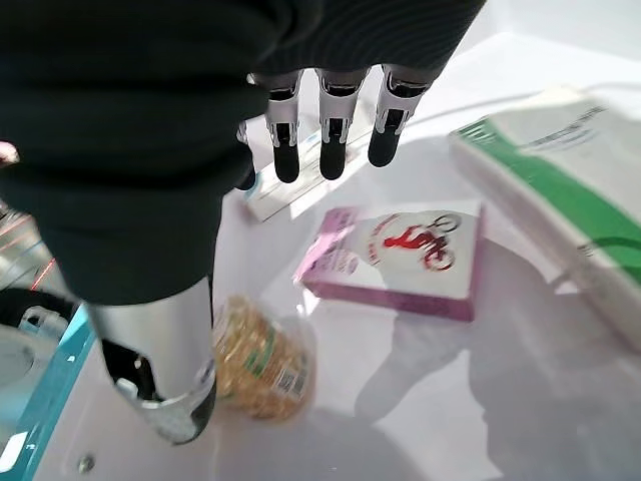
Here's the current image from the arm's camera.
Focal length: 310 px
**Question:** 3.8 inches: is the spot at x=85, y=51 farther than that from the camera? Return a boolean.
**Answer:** False

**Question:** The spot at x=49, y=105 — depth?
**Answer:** Somewhere near 40 millimeters.

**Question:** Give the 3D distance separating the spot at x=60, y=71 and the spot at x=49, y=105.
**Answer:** It's about 5 millimeters.

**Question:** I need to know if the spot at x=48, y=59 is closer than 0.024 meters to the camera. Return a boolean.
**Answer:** False

